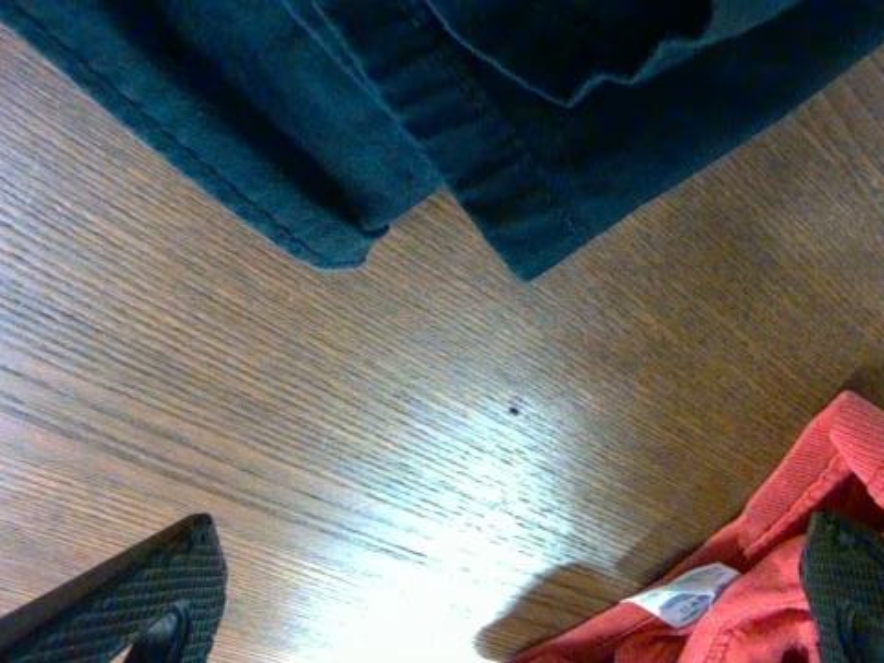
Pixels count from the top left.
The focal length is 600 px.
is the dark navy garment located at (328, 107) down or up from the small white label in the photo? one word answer up
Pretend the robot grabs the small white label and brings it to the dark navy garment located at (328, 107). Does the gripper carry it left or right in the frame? left
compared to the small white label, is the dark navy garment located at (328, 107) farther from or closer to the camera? closer
